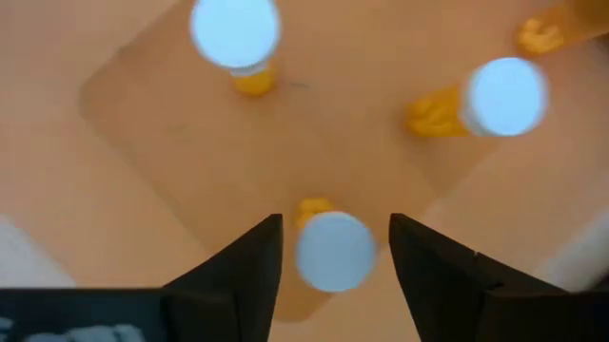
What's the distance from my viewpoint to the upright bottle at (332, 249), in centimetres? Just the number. 9.5
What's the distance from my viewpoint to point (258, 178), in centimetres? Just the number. 15.9
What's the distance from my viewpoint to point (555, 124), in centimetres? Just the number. 16.7
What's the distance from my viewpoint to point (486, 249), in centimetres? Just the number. 16.8
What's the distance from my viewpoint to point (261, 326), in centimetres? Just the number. 7.7
